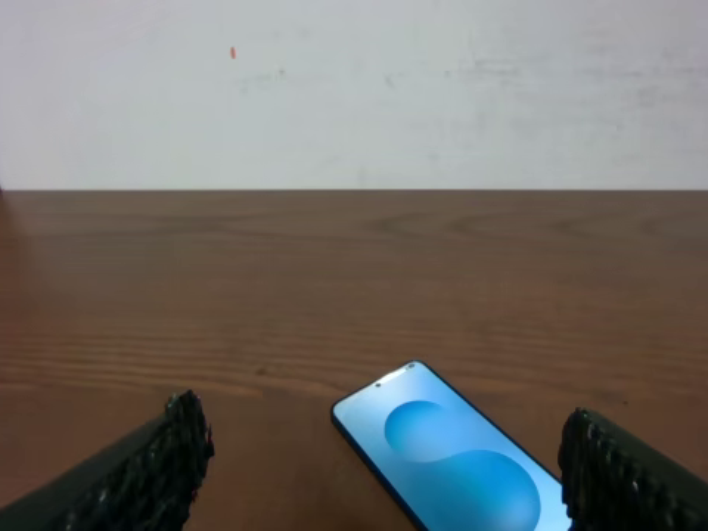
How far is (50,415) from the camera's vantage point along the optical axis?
327mm

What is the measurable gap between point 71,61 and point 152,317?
0.370 meters

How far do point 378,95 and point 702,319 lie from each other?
40.0 centimetres

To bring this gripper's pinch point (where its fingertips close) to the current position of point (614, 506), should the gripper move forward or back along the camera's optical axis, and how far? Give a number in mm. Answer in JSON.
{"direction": "back", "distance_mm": 19}

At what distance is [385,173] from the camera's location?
609mm

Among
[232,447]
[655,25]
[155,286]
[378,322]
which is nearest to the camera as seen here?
[232,447]

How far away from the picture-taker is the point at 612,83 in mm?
523

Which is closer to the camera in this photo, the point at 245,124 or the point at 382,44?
the point at 382,44

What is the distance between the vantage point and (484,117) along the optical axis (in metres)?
0.558

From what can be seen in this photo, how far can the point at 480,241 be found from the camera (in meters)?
0.491

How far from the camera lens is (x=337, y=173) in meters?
0.617

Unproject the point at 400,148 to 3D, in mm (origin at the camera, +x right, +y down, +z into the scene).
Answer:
(58, -145, 591)

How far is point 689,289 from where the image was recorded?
1.303 ft

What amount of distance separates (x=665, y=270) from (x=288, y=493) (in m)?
0.383

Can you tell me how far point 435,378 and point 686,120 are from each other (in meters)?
0.469

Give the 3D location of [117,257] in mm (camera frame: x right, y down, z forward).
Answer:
(-243, -8, 507)

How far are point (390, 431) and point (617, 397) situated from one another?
0.505 ft

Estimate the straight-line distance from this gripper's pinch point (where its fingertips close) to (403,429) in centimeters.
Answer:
20.4

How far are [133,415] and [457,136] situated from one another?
0.450 m

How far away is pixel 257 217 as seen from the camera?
1.869 ft

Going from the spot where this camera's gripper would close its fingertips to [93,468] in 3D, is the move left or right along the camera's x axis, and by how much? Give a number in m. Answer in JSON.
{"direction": "left", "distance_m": 0.042}

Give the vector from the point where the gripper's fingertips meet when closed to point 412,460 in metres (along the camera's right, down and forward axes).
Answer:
(0.028, 0.076, 0.172)

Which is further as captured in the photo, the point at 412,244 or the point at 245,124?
the point at 245,124

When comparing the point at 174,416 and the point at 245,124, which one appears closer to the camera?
the point at 174,416

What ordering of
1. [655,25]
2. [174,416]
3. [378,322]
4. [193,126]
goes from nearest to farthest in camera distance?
1. [174,416]
2. [378,322]
3. [655,25]
4. [193,126]

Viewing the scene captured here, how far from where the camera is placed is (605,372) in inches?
12.78

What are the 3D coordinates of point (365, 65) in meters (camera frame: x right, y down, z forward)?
(0.013, -0.228, 0.545)
